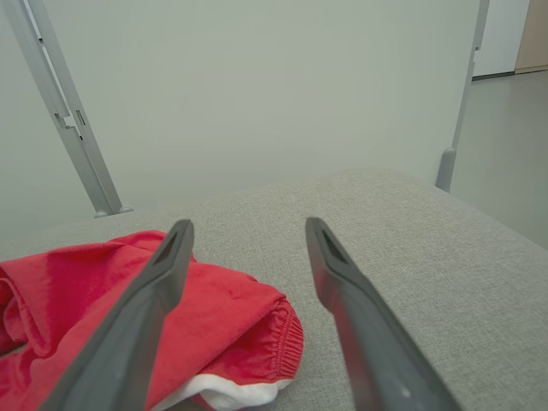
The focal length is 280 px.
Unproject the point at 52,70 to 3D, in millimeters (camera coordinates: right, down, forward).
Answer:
(-484, -298, 548)

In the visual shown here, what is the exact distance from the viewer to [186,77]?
2.045ft

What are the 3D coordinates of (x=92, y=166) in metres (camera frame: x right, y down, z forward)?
(-0.460, -0.098, 0.660)

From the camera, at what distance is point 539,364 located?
20.5 cm

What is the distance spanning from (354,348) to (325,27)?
73.5 centimetres

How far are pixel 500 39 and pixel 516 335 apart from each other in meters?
3.980

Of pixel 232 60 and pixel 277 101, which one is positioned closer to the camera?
pixel 232 60

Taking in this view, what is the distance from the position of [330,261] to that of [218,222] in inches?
11.84

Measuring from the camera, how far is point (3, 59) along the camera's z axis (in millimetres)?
511

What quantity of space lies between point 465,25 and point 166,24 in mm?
718

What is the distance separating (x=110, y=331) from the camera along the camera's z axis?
0.193 feet

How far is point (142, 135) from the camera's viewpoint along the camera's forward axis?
25.82 inches

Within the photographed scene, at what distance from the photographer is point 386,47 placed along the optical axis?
70.6 cm

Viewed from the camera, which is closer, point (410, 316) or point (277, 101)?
point (410, 316)

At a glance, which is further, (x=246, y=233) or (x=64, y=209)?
(x=64, y=209)

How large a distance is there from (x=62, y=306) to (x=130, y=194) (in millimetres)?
578

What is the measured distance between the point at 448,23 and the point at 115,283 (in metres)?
0.900

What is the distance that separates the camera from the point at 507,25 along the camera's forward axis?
300.9cm

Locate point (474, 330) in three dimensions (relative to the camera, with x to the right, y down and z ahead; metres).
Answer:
(0.151, 0.095, 0.229)

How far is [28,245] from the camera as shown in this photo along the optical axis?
36.6cm

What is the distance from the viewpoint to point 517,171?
1.433 meters

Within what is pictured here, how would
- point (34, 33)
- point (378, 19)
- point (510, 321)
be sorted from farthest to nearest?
point (378, 19) > point (34, 33) > point (510, 321)

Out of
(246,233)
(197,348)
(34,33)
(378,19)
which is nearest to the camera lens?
(197,348)
